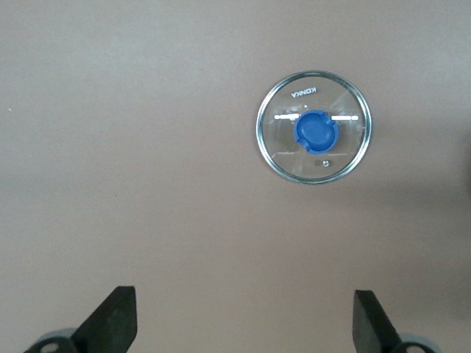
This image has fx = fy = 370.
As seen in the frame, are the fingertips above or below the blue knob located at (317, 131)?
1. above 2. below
2
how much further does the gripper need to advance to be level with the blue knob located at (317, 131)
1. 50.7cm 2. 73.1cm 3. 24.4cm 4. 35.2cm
4
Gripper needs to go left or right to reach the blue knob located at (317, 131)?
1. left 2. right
2
